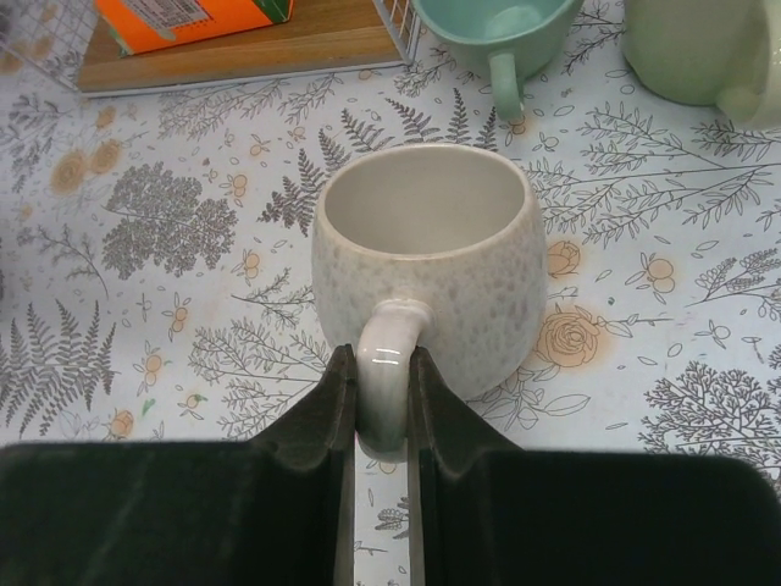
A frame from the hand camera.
<question>On screen, must the mug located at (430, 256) move down or up to reach the teal cup?</question>
<answer>up</answer>
<question>Assume the gripper stays where it is. Does the mug need to move right to align with it?</question>
<answer>no</answer>
<question>So in this frame, is the gripper off to the right or the left of the teal cup?</question>
<answer>left</answer>
